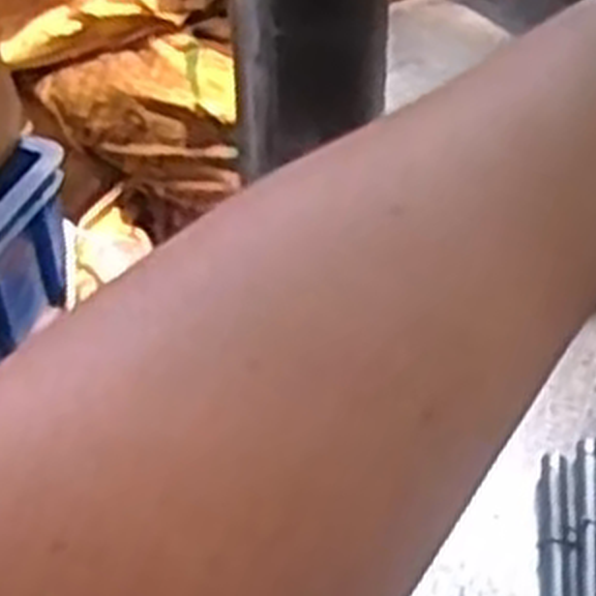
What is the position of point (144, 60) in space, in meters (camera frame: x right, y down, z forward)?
(-0.134, -0.207, 1.139)

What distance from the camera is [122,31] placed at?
1.144 m

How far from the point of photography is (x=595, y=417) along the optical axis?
0.601 m

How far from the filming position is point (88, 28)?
1.146 metres

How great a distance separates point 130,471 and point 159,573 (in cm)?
1.7

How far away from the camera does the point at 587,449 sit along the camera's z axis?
57.6 centimetres

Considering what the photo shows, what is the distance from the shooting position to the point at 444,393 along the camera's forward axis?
23.9cm

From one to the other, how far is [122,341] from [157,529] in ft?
0.122

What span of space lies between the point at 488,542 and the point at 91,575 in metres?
0.386

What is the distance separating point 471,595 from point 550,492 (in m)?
0.063

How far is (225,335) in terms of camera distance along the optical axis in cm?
22.0

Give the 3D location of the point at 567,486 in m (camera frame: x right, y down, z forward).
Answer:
(0.121, 0.085, 0.564)

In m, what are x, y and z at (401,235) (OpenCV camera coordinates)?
(0.020, -0.012, 0.246)

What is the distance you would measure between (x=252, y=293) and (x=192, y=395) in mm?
25

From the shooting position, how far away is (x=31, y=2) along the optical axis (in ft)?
3.810

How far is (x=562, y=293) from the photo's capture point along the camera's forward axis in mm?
284

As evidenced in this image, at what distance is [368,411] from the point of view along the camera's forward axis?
0.224m
